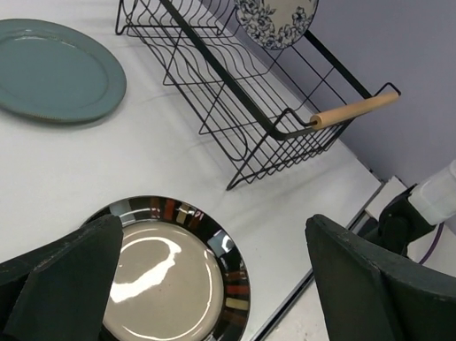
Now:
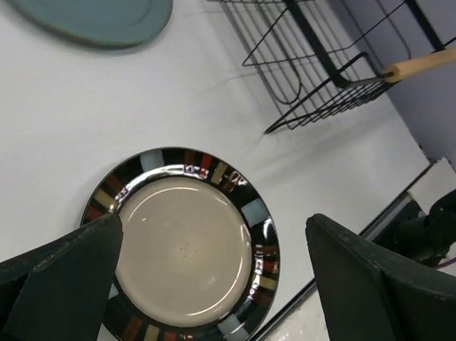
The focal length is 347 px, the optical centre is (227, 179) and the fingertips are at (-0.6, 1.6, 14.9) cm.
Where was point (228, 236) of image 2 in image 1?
[198, 267]
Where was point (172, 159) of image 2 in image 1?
[138, 206]
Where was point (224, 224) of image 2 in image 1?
[193, 258]
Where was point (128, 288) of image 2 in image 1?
[110, 324]
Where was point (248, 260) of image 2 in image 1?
[220, 286]
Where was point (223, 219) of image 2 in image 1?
[192, 253]
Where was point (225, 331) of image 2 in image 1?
out of view
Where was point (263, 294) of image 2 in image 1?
[233, 313]
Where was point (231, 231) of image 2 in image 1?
[200, 262]
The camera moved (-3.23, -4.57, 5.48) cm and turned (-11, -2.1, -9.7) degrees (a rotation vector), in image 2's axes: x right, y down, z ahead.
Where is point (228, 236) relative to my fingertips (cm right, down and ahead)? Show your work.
Same point in image 1: (198, 267)
Lens distortion: small
Corrected for the turn = (198, 267) rotated by (11, 2.1, 9.7) degrees = (203, 194)
Parallax in y = 194 − 236 = -42 px
Pixels from centre = 194 − 179 = 15 px
Depth = (focal length × move down − pixels from centre × move ahead) ÷ parallax = (347 × (-4.57) − 15 × 5.48) ÷ (-42) = (-1585.79 − 82.2) ÷ (-42) = -1667.99 ÷ (-42) = 39.7 cm
Right of the camera = (x − centre x) × depth ÷ focal length = (228 − 227) × 39.7 ÷ 347 = 0.1 cm
Down from the camera = (y − centre y) × depth ÷ focal length = (236 − 179) × 39.7 ÷ 347 = 6.5 cm
Offset = (right, down, depth) − fingertips = (0.1, 6.5, 39.7) − (-0.6, 1.6, 14.9) = (0.7, 4.9, 24.8) cm
Is that point where the fingertips would close? no
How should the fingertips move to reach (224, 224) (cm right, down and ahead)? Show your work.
Same point in image 1: (193, 258)
Lens distortion: small
Corrected for the turn = (193, 258) rotated by (11, 2.1, 9.7) degrees = (199, 185)
Parallax in y = 185 − 224 = -39 px
Pixels from centre = 185 − 179 = 6 px
Depth = (focal length × move down − pixels from centre × move ahead) ÷ parallax = (347 × (-4.57) − 6 × 5.48) ÷ (-39) = (-1585.79 − 32.88) ÷ (-39) = -1618.67 ÷ (-39) = 41.5 cm
Right of the camera = (x − centre x) × depth ÷ focal length = (224 − 227) × 41.5 ÷ 347 = -0.4 cm
Down from the camera = (y − centre y) × depth ÷ focal length = (224 − 179) × 41.5 ÷ 347 = 5.4 cm
Offset = (right, down, depth) − fingertips = (-0.4, 5.4, 41.5) − (-0.6, 1.6, 14.9) = (0.2, 3.8, 26.6) cm
Is that point where the fingertips would close? no
